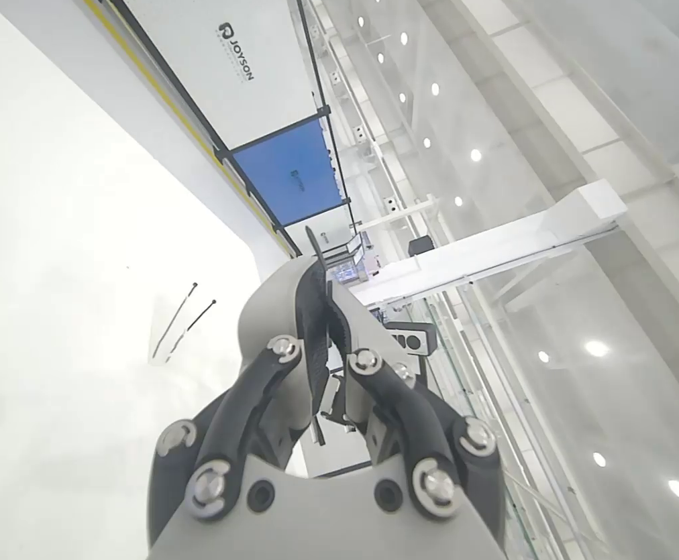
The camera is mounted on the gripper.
* **the spot at (338, 214) depth (from camera):** 2.85 m
* **camera-to-spot at (190, 89) distance:** 1.59 m
* **further back: the spot at (312, 180) or the spot at (576, 145):** The spot at (576, 145)
* **depth at the spot at (665, 39):** 2.79 m
* **the spot at (578, 46) depth value:** 3.36 m
* **distance camera to the spot at (588, 42):** 3.27 m
* **spatial distance the spot at (588, 42) to the spot at (338, 214):** 3.32 m
